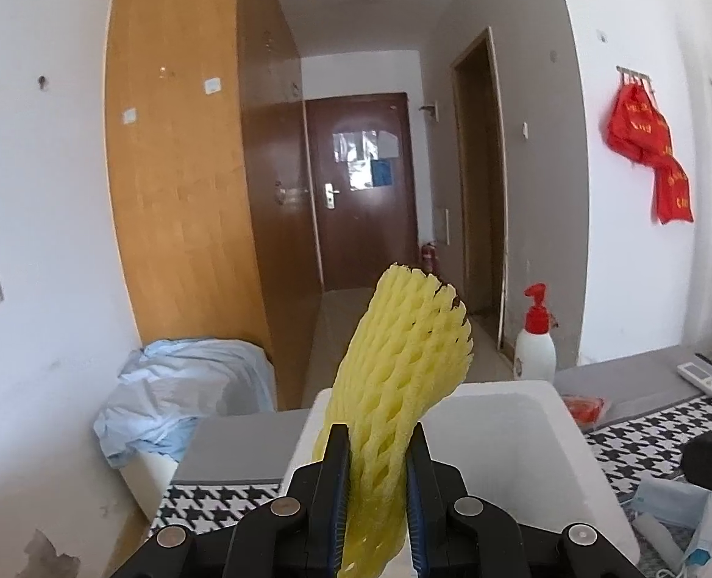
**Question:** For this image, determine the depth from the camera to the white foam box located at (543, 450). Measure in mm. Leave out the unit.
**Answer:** 205

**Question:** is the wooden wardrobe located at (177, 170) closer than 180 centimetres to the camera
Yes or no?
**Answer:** Yes.

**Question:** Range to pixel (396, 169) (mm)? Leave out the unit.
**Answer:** 3696

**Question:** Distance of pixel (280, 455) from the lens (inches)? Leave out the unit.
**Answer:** 17.4

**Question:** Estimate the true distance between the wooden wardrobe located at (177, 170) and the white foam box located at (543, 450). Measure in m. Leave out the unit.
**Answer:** 1.418

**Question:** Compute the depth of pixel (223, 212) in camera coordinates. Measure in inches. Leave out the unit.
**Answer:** 51.1

